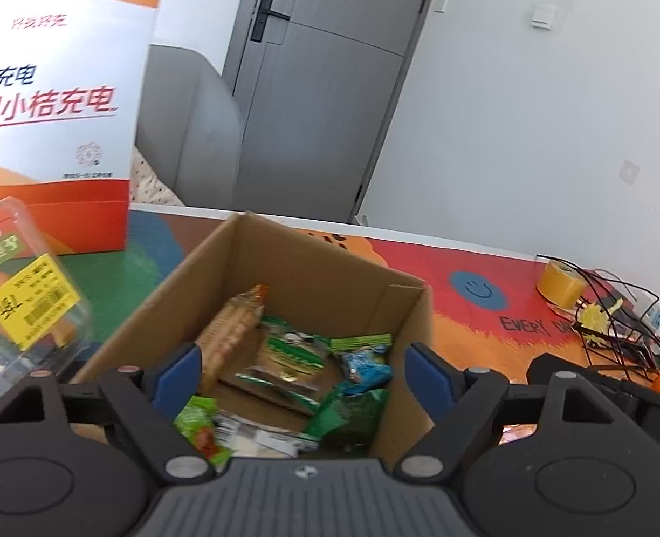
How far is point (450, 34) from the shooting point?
1.514 meters

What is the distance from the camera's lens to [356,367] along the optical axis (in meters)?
0.287

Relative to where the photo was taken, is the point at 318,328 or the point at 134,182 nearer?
the point at 318,328

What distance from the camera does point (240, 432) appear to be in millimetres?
207

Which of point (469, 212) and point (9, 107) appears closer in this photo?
point (9, 107)

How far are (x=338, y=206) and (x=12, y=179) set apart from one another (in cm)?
200.8

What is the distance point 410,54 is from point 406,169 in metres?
0.623

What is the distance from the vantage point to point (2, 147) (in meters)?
0.242

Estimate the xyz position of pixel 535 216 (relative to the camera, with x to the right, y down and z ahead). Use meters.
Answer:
(0.629, -0.154, 1.108)

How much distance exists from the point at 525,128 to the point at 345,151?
1.065 m

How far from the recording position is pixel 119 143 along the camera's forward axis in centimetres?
31.1

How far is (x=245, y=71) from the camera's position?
5.420ft

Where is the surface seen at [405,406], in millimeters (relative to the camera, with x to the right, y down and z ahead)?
(45, 81, 223)

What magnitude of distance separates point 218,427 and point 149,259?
0.767 ft

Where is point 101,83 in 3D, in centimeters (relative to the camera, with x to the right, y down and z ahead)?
(-18.8, -15.2, 26.7)

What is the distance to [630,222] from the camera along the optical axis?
2.609 feet

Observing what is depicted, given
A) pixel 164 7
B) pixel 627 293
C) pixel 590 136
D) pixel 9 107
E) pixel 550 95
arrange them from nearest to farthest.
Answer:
pixel 9 107 < pixel 627 293 < pixel 590 136 < pixel 550 95 < pixel 164 7

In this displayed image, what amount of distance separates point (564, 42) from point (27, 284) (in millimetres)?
1396

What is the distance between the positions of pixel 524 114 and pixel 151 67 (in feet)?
3.667

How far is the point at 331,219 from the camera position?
226.0cm

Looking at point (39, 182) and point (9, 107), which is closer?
point (9, 107)

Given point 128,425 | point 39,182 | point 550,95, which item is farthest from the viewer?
point 550,95

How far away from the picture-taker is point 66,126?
0.270 meters
